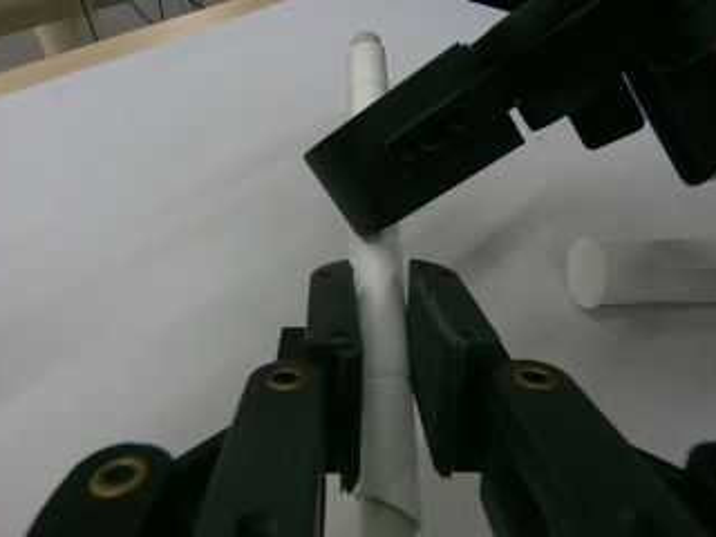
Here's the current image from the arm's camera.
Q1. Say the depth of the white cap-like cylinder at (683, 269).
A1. Seen from the camera, the white cap-like cylinder at (683, 269) lies at a depth of 17.5 cm.

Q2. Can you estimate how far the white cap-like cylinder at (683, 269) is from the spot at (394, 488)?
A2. The straight-line distance between the spot at (394, 488) and the white cap-like cylinder at (683, 269) is 14.9 cm.

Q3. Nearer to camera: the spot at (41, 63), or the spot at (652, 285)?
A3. In the depth comparison of the spot at (41, 63) and the spot at (652, 285), the closer one is the spot at (652, 285).

